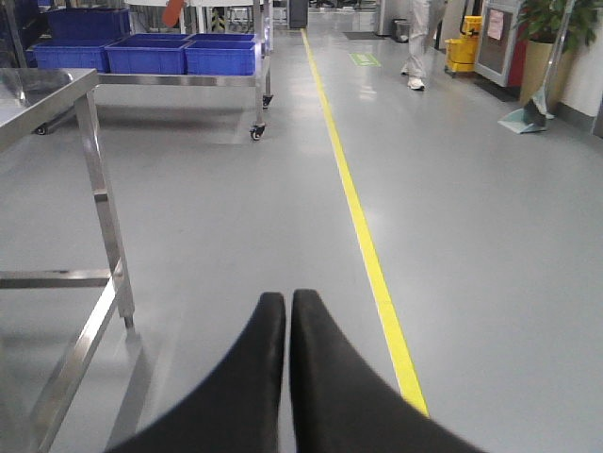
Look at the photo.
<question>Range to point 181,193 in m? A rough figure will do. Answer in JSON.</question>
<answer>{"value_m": 2.3}</answer>
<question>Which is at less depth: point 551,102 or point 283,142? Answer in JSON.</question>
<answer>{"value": "point 283,142"}</answer>
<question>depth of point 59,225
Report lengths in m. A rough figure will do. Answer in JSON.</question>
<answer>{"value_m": 2.0}</answer>
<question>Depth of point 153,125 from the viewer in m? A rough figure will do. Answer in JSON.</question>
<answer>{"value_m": 3.2}</answer>
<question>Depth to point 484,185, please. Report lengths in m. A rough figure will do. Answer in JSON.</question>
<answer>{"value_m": 2.4}</answer>
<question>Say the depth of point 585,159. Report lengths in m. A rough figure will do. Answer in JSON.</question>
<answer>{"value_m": 2.8}</answer>
